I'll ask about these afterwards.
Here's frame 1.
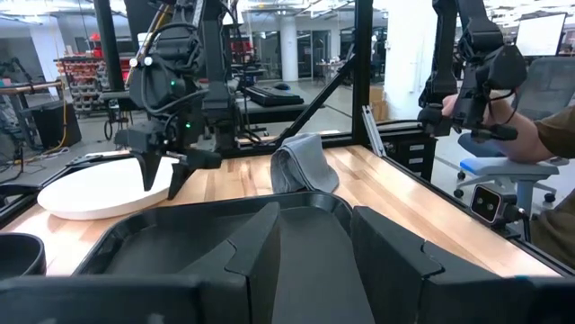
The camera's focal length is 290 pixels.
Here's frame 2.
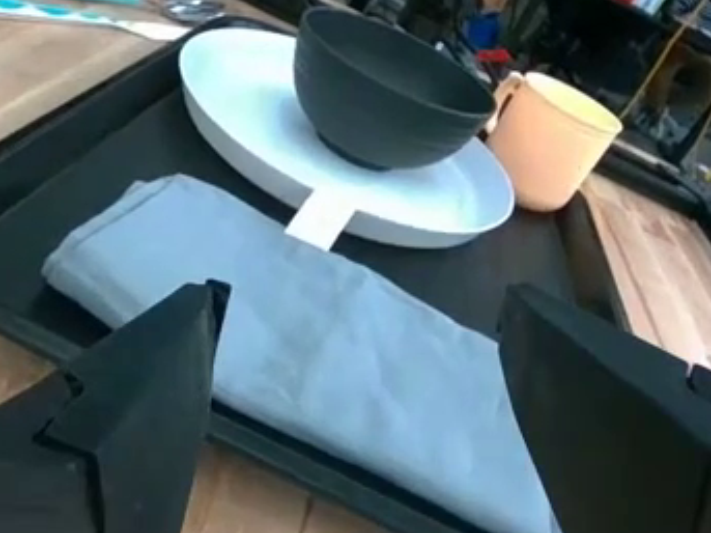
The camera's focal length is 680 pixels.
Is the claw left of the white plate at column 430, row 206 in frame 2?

Yes

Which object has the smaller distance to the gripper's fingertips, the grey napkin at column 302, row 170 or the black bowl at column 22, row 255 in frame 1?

black bowl

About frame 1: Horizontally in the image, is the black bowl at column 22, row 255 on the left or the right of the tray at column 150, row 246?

left

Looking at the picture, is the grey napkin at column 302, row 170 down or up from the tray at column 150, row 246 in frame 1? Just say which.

up

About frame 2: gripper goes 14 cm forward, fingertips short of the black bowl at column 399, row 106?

Yes

